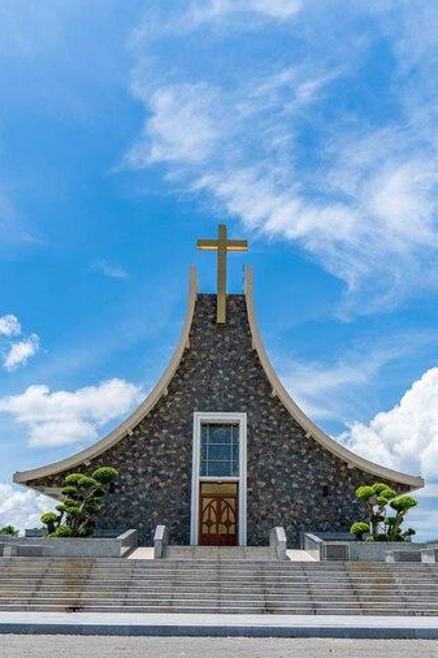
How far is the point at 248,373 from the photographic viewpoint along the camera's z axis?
23391mm

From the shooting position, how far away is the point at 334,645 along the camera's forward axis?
8712 mm

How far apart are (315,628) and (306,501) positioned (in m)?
12.3

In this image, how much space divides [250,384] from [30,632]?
47.0ft

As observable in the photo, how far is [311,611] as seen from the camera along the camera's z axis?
468 inches

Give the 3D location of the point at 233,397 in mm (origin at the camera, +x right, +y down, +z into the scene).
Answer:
(466, 2234, 23004)

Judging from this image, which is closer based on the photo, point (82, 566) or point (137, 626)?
point (137, 626)

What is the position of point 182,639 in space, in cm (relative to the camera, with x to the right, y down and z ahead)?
(-48, 412, 925)

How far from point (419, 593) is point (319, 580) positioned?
1.82 meters

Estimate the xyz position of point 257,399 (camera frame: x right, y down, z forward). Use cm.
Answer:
(127, 232, 2303)

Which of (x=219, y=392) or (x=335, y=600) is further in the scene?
(x=219, y=392)

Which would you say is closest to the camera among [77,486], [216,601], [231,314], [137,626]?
[137,626]

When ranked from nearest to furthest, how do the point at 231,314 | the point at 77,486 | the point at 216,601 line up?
the point at 216,601 → the point at 77,486 → the point at 231,314

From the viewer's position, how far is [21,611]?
38.5 feet

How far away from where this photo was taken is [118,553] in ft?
51.7

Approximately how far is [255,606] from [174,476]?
10.2 meters

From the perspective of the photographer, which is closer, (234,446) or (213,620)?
(213,620)

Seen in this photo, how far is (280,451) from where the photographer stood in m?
22.4

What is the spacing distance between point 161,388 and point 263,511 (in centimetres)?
507

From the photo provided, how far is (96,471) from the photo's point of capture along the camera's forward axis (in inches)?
795

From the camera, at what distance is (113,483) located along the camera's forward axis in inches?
859

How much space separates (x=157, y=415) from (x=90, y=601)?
1084 centimetres

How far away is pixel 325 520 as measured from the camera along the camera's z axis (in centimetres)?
2154
